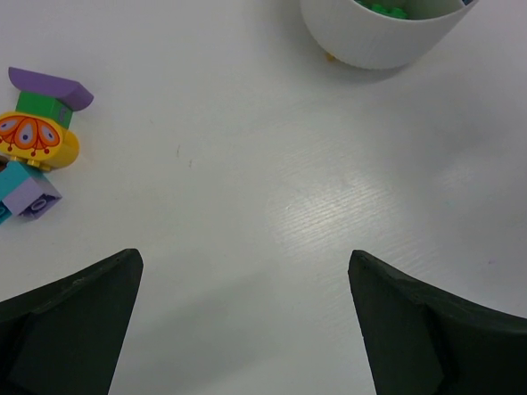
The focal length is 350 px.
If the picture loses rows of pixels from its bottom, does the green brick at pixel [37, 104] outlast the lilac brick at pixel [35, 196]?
Yes.
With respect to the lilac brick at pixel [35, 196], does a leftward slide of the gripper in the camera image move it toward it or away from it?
Toward it.
